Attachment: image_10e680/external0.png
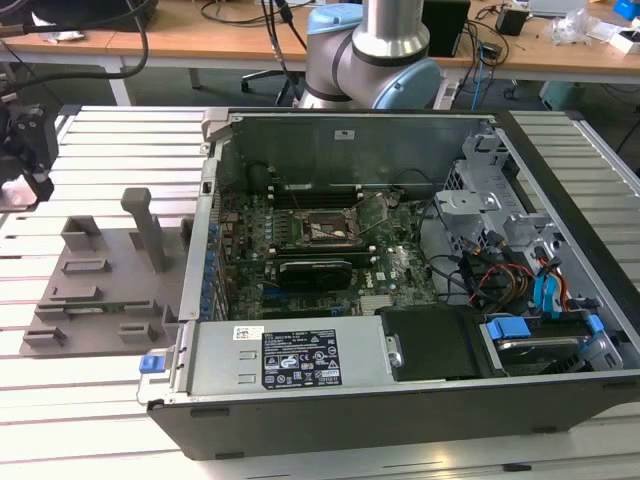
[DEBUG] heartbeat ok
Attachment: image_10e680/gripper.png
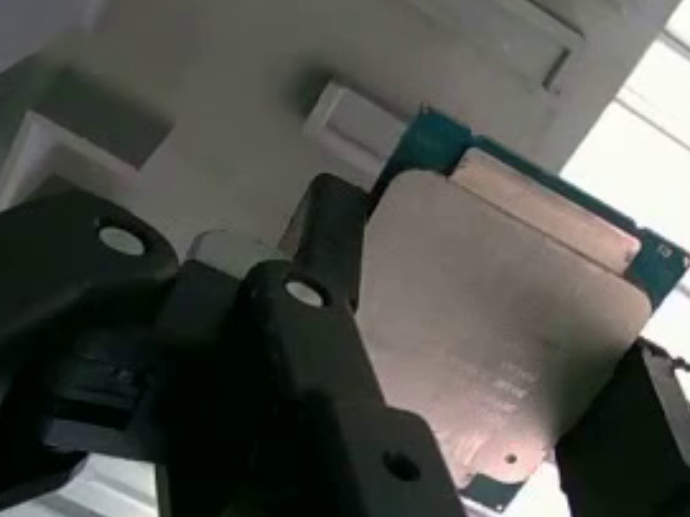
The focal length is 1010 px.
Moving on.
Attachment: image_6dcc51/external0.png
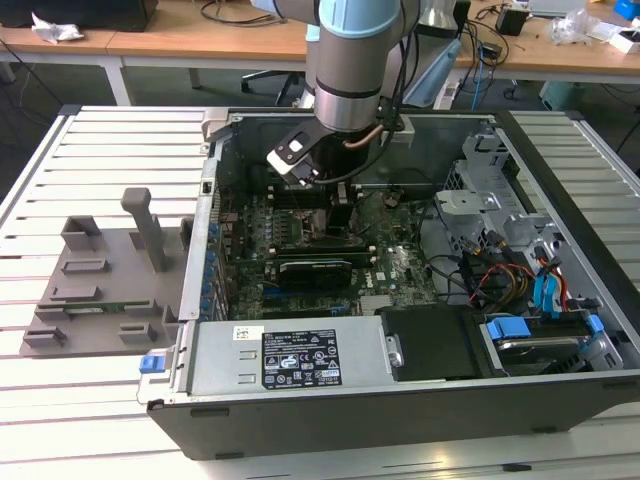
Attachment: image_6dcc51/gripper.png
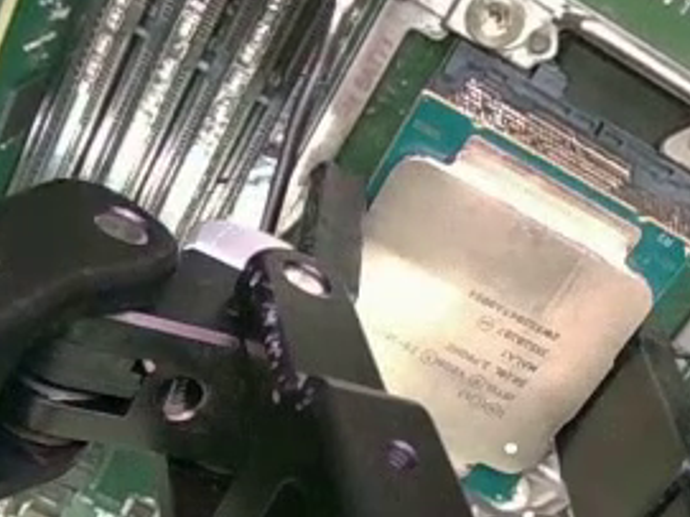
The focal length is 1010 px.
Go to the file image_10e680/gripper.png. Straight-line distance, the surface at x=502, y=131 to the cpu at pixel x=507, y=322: 17.4 centimeters.
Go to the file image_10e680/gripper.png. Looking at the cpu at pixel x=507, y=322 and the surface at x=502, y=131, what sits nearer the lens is the cpu at pixel x=507, y=322.
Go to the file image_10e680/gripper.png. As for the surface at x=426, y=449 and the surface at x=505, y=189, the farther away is the surface at x=505, y=189.
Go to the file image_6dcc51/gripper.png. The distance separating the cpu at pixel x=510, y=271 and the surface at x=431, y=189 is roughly 1.6 centimeters.
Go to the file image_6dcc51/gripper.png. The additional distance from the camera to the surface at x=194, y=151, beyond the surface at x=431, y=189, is 3.0 centimeters.
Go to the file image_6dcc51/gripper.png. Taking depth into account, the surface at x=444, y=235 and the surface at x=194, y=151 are 4.9 centimeters apart.
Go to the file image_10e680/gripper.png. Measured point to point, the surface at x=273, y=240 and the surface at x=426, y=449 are 24.1 centimeters apart.
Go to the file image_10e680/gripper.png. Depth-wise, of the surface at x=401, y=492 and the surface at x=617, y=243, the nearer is the surface at x=401, y=492.
